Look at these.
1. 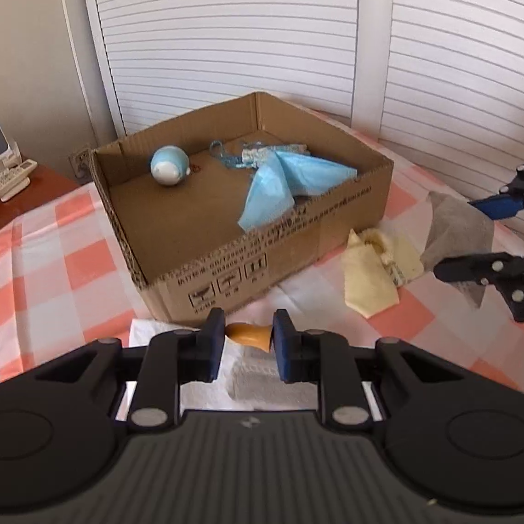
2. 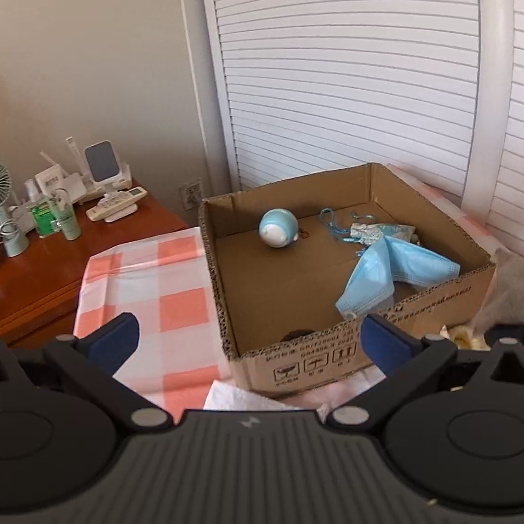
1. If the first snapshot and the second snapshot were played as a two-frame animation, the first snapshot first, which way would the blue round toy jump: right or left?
Right.
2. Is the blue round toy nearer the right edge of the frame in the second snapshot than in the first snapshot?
Yes.
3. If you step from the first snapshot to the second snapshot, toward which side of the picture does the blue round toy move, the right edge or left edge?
Right edge.
